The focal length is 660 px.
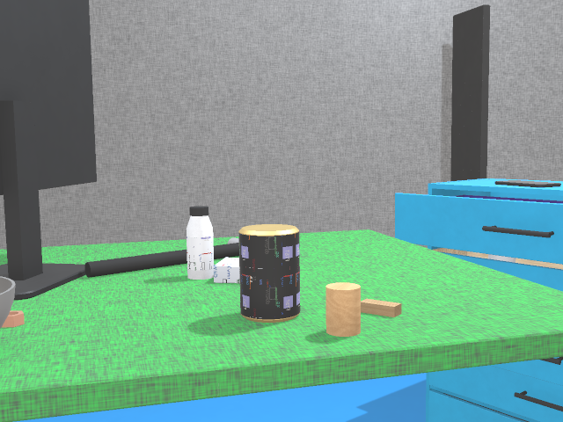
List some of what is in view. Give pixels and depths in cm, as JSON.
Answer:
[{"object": "bottle", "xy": [200, 244], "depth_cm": 102.5}, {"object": "cylinder", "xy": [343, 309], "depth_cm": 71.9}, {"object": "block", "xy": [381, 308], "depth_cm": 80.6}, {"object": "hammer", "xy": [154, 260], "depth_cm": 111.4}]

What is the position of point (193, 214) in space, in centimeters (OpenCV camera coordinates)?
(-13.7, 0.5, 102.8)

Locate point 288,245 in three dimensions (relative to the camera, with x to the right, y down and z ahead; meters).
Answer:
(0.008, 0.041, 0.776)

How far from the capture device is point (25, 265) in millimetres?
1000

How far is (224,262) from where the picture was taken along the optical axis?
3.379 feet

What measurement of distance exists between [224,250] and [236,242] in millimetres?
67

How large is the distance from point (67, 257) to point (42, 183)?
0.206m

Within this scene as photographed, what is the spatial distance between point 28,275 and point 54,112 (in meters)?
0.295

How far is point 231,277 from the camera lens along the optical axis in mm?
1001

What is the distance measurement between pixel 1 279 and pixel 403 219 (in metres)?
1.105

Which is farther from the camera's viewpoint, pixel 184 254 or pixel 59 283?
pixel 184 254

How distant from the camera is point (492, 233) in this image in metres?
1.453

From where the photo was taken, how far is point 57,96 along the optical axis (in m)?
1.142

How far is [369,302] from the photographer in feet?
2.681

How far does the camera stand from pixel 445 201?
154.0cm

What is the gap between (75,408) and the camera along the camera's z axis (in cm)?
59.6

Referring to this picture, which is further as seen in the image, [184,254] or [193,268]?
[184,254]
